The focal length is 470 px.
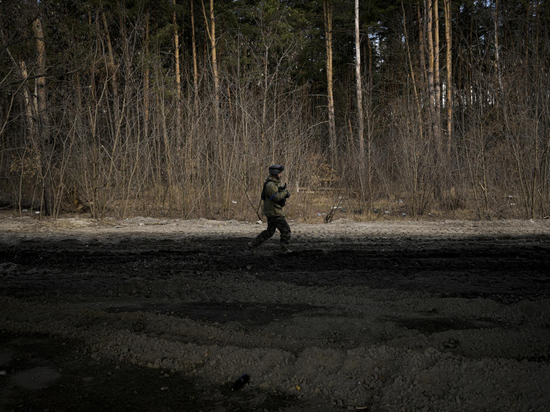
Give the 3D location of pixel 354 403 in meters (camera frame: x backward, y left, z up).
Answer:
(-3.36, -0.56, -1.41)

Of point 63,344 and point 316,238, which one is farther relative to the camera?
point 316,238

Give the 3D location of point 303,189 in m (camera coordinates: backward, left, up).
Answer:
(-15.55, -0.93, 0.54)

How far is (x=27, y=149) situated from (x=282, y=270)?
10.6 meters

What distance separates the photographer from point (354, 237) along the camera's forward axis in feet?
35.7

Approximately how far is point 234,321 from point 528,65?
14572 millimetres

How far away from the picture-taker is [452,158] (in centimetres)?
1728

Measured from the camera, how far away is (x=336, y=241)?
10.4 meters

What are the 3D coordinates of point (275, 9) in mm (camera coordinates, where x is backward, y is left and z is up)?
(-22832, -36, 9489)

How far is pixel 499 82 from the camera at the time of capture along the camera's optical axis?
44.8 feet

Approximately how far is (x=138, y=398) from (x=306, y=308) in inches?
94.7

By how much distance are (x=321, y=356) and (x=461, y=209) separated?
13.6m

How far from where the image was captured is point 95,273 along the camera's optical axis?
7338 mm

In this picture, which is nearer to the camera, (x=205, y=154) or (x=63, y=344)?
(x=63, y=344)

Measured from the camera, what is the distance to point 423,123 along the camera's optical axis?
52.2 feet

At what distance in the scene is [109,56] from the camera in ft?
49.2

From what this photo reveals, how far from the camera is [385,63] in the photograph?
29898 mm

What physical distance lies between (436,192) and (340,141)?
734 centimetres

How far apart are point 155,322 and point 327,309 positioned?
1.88 meters

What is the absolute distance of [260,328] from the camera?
189 inches

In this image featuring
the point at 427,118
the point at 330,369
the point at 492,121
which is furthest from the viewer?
the point at 427,118

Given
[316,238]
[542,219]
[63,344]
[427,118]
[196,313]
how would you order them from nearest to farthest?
[63,344] < [196,313] < [316,238] < [542,219] < [427,118]

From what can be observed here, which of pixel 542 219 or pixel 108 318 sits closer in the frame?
pixel 108 318
